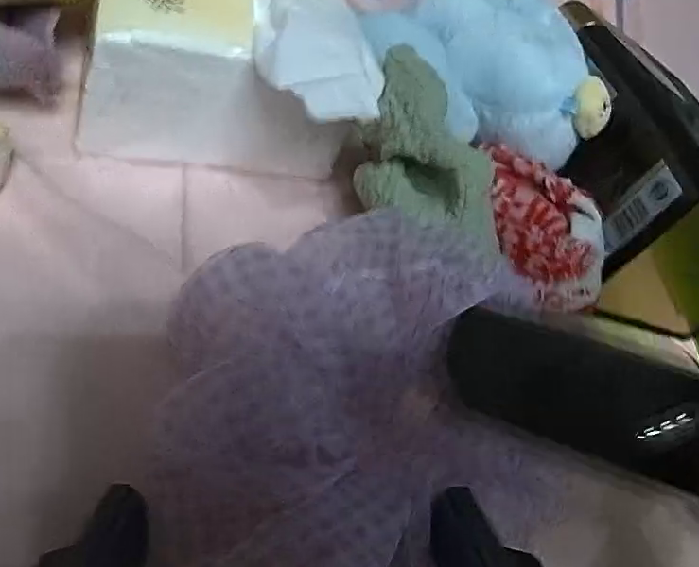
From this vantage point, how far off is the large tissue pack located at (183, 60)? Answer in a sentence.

The depth is 154 millimetres.

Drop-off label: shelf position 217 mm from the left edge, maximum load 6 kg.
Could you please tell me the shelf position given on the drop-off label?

The shelf position is 217 mm from the left edge.

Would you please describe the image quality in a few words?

Dim and somewhat blurry

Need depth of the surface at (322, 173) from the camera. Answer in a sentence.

It's about 213 millimetres away.

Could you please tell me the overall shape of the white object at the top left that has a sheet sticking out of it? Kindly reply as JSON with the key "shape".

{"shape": "rectangular box"}

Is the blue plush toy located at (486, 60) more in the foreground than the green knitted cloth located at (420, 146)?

no

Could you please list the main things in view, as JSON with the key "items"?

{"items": ["tissue pack", "light blue plush", "green fuzzy cloth", "red and white fuzzy item", "sheer purple checked material", "black box with a barcode label", "dark elongated object", "gripper fingers"]}

